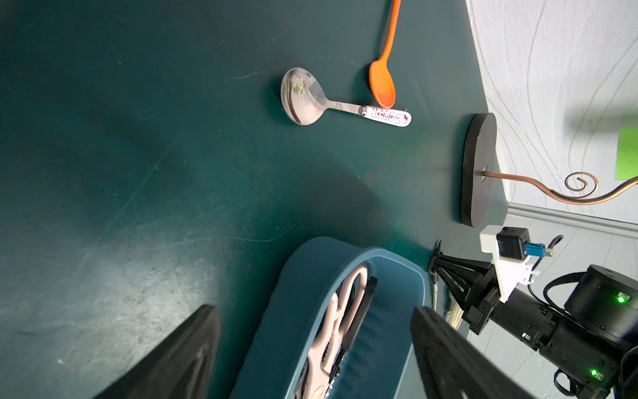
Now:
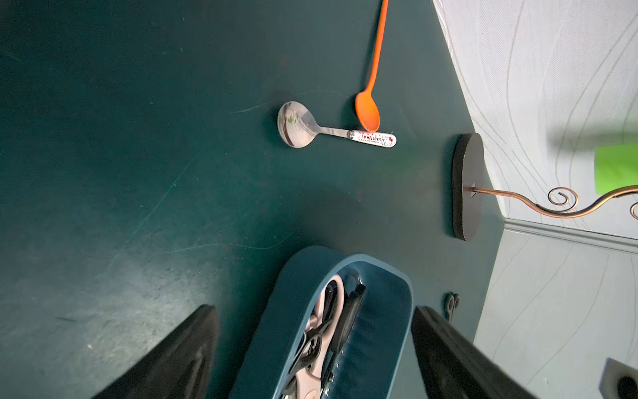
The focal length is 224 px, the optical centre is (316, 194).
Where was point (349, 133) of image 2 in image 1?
[361, 108]
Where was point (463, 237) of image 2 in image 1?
[470, 224]
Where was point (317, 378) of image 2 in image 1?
[327, 373]
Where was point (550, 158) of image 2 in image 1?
[565, 141]
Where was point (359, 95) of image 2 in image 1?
[373, 64]
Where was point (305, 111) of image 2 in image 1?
[313, 80]
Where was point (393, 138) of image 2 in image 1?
[408, 116]
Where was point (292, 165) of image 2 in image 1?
[297, 145]
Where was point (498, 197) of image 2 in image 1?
[505, 181]
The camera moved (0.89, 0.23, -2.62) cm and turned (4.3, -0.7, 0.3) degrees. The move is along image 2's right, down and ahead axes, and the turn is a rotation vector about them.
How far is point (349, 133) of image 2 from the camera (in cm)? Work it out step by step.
In image 1: (361, 108)
Lens distortion: small
Corrected for the turn = (361, 108) rotated by (-4.3, 0.7, -0.3) degrees = (362, 126)
Disparity in x = 362 - 349 = 13 px
Pixels from centre = 362 - 316 = 46 px
Depth = (focal length · move right - pixels from centre · move ahead) / disparity = (224 · 0.89 - 46 · (-2.62)) / 13 = (199.36 - (-120.52)) / 13 = 319.88 / 13 = 24.6 cm
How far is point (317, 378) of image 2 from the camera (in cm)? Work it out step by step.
In image 1: (327, 373)
Lens distortion: small, but non-square pixels can throw off triangulation
Depth by eye ≈ 22.3 cm
